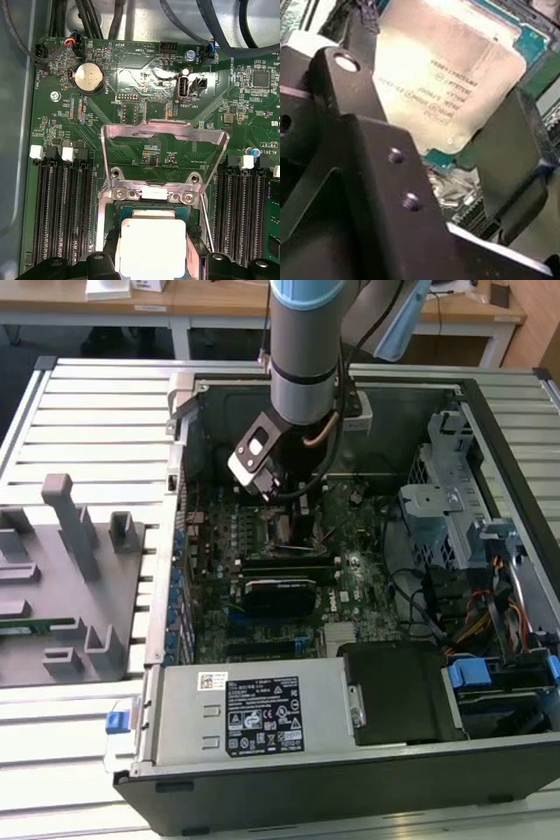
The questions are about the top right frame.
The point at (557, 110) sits 16.7 centimeters from the camera.
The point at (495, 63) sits 15.0 centimeters from the camera.
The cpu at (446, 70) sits 15.1 centimeters from the camera.
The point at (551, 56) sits 15.4 centimeters from the camera.
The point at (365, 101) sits 10.4 centimeters from the camera.
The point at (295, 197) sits 10.2 centimeters from the camera.
